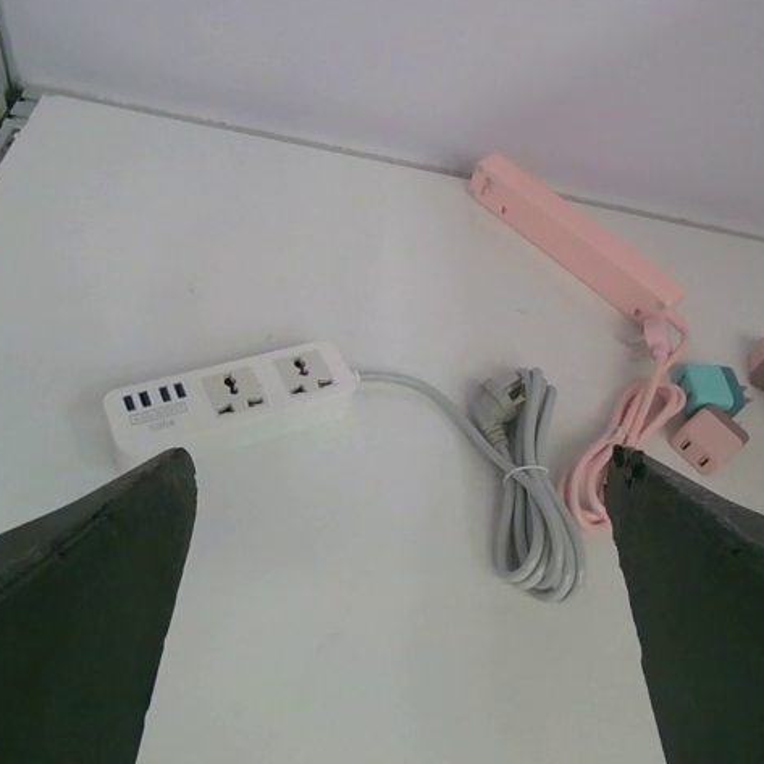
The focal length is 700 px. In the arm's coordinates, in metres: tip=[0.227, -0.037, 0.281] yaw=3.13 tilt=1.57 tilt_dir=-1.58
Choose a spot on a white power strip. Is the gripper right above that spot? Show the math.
White power strip: pixel (210, 409)
Going straight down, the gripper lands at: (283, 741)
Gap right in the picture ≈ -0.068 m
Gap up in the picture ≈ 0.180 m
Picture right, in the arm's axes = (cos(yaw), sin(yaw)) = (cos(3.13), sin(3.13)) = (-1.000, 0.012)
Picture up, in the arm's axes = (-sin(yaw), cos(yaw)) = (-0.012, -1.000)
Move = gap right × picture right + gap up × picture up = -0.068 × (-1.000, 0.012) + 0.180 × (-0.012, -1.000) = (0.066, -0.181) m
New position = tip + move = (0.227, -0.037) + (0.066, -0.181) = (0.293, -0.218) m
Distance to move = √(0.066² + (-0.181)²) = 0.193 m
Lined up (within 0.02 m)? 0.193 ≥ 0.02, so no
